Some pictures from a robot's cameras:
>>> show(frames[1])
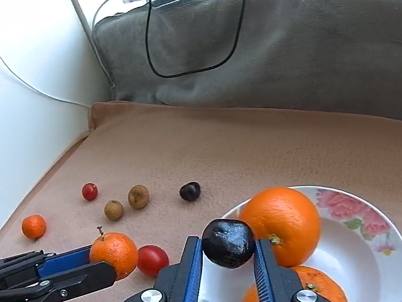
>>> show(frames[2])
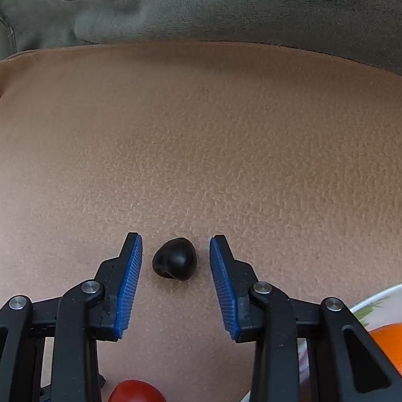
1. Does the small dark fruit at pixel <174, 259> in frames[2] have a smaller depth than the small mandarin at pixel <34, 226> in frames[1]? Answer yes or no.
yes
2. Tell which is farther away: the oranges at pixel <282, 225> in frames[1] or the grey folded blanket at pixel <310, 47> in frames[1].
the grey folded blanket
